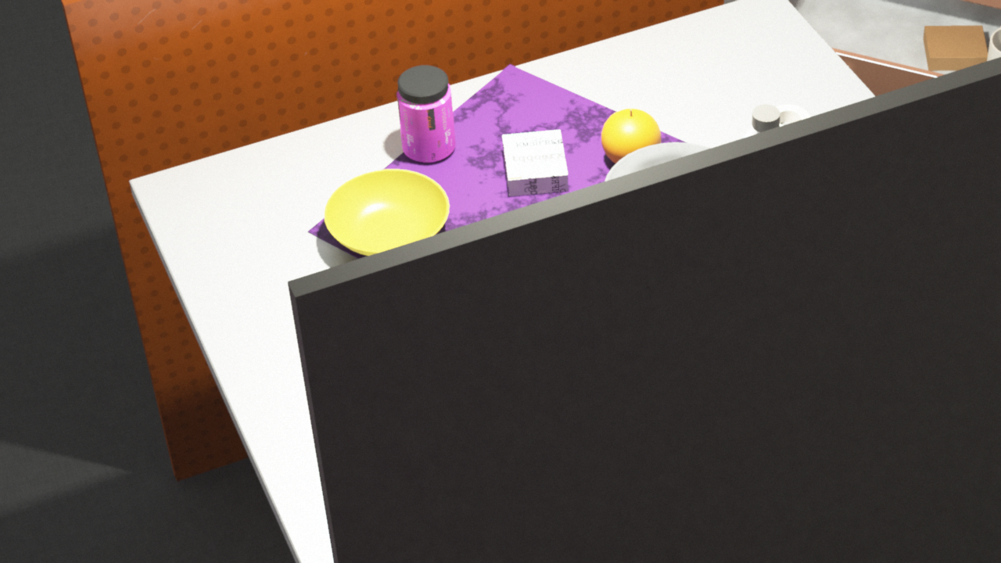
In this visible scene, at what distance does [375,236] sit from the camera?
2.531m

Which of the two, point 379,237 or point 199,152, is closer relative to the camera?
point 379,237

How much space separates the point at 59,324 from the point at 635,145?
139.6 cm

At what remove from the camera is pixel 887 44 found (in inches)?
135.36

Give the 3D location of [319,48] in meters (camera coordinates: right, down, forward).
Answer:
(-0.252, -0.324, 2.851)

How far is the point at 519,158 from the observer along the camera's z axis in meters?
2.588

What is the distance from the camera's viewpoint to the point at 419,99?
100.77 inches

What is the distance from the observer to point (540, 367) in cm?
176.4

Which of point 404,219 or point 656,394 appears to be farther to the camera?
point 404,219

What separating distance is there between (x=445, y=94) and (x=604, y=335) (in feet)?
2.842

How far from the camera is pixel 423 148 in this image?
2.610 m

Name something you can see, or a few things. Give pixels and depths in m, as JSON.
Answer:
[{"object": "box", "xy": [535, 163], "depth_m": 2.580}]

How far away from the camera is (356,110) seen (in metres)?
2.948

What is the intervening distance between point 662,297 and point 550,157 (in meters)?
0.838

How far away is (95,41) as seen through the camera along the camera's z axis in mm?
2698

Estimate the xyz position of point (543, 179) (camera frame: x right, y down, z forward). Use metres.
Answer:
(0.053, -0.128, 2.564)

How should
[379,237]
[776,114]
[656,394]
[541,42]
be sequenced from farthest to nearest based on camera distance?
[541,42]
[379,237]
[776,114]
[656,394]

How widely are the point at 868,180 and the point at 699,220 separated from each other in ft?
0.541
